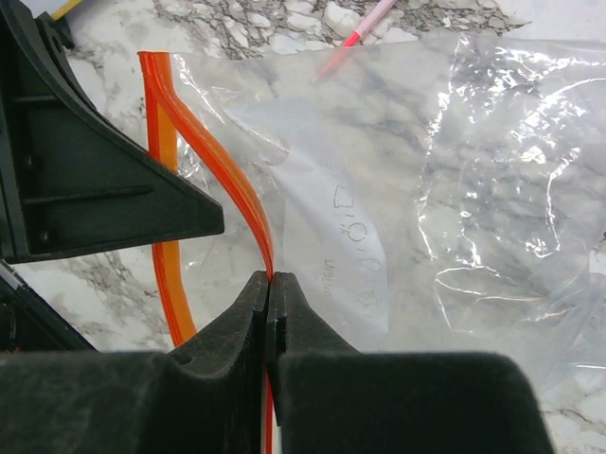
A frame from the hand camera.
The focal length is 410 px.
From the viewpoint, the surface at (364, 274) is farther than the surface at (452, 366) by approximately eleven inches.
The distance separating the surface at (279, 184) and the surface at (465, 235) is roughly six inches.
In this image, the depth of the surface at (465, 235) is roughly twelve inches.
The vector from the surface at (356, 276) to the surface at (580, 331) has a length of six inches.
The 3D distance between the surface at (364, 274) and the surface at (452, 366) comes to eleven inches.
